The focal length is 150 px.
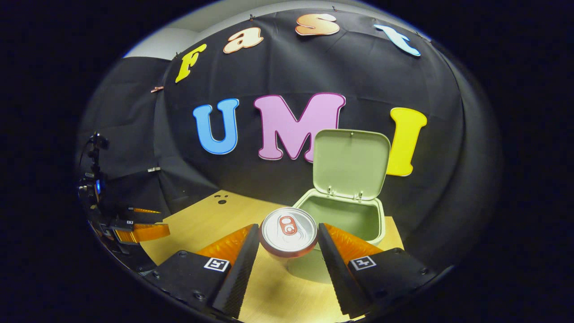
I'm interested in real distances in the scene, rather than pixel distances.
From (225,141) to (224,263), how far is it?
670 millimetres

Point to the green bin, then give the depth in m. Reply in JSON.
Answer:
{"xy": [354, 220], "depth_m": 0.385}

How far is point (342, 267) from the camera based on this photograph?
0.214 ft

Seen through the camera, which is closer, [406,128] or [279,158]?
[406,128]

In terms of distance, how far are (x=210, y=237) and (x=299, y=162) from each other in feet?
1.795

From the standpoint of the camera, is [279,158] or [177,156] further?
[177,156]

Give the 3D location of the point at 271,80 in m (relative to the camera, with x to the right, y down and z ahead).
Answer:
(-0.064, -0.387, 0.474)

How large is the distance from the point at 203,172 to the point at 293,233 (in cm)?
89.5

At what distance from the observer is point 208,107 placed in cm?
57.1

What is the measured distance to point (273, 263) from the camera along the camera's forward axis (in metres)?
0.387

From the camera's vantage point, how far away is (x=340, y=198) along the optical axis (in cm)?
37.5

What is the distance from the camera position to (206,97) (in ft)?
1.825

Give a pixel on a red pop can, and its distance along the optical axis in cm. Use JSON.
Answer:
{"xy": [288, 232], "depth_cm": 12.3}

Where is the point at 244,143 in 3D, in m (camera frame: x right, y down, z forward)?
(-0.200, -0.121, 0.637)

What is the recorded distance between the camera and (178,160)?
79.4cm

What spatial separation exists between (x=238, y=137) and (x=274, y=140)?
0.600 feet

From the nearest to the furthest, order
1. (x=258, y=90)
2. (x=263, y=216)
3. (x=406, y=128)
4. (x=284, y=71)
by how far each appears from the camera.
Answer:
1. (x=406, y=128)
2. (x=284, y=71)
3. (x=258, y=90)
4. (x=263, y=216)

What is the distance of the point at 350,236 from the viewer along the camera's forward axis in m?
0.109

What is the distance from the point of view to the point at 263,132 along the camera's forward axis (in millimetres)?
581
